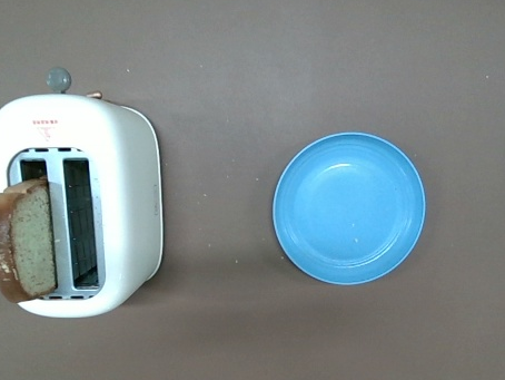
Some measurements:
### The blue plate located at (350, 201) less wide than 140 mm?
no

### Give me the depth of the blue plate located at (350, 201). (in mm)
573

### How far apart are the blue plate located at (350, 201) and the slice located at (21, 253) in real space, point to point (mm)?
389

